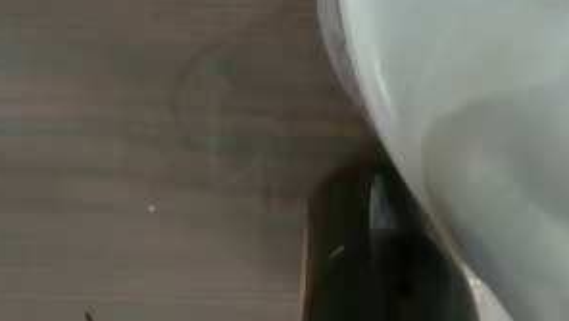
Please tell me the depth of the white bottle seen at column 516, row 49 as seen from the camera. 12.8cm.
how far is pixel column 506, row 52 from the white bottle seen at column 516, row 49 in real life 0.2cm.
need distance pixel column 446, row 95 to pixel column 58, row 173 10.8cm.
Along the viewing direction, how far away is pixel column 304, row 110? 16.8cm.
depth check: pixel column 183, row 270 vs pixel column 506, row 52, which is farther Pixel column 183, row 270.
